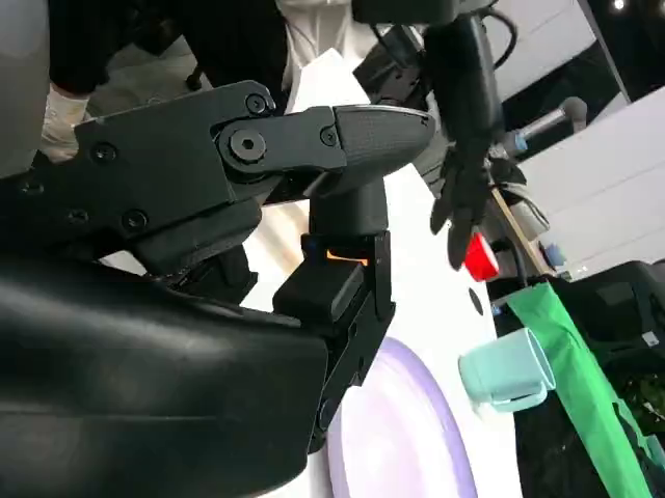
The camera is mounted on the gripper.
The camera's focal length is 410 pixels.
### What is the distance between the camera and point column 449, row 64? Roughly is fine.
25 cm.

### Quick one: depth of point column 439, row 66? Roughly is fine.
26 cm.

